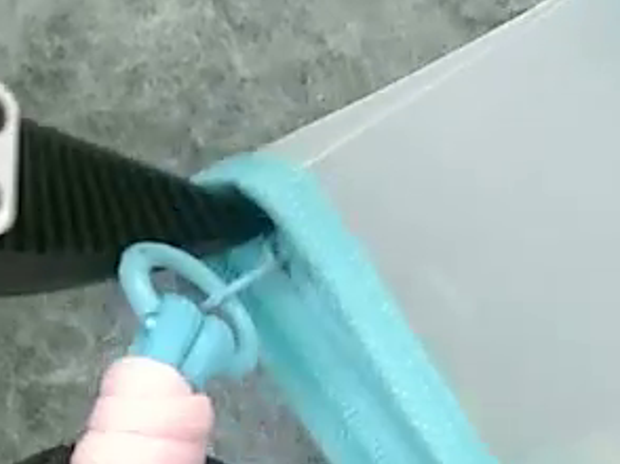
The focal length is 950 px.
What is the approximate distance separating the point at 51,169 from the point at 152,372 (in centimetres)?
4.1

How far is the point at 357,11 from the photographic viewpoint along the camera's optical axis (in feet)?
0.950

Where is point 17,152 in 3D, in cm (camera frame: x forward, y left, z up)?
(15.0, 4.7, 1.3)

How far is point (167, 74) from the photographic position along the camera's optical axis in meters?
0.269

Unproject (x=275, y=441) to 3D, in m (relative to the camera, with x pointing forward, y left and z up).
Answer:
(0.250, 0.009, -0.056)

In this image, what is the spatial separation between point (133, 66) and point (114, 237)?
4.64 inches

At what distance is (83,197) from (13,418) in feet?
0.332

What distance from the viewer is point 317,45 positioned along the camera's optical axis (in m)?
0.284

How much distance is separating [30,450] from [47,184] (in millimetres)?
108

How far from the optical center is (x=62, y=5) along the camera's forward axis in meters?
0.267

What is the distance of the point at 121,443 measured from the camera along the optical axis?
12.8 cm

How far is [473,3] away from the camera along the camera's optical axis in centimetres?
30.1

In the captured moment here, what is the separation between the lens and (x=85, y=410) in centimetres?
24.0

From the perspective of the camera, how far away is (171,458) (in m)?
0.130

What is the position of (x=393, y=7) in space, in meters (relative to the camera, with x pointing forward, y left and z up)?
(0.293, -0.024, 0.065)

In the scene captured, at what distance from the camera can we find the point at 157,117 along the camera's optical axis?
265mm
